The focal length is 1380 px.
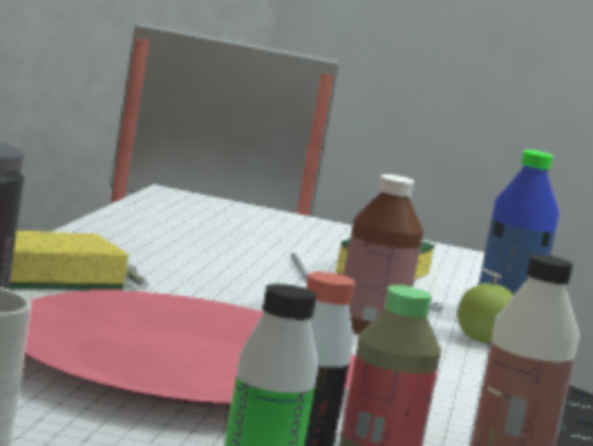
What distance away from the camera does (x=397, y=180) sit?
124.0 centimetres

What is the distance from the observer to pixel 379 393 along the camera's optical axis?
912 mm

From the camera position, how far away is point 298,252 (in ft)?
5.075

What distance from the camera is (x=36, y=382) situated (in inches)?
39.11

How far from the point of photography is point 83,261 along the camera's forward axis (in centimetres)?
123.7

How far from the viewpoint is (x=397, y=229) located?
1.230 m

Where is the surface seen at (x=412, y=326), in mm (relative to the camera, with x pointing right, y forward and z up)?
(77, 914, -68)

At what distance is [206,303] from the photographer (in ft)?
3.921

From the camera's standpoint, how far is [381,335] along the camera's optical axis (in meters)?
0.914

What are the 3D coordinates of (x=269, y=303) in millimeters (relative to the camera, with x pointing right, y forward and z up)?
(-15, 801, -46)

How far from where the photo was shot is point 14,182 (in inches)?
43.51

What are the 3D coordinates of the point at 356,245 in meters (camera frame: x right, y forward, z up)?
(0.054, 1.244, -0.020)
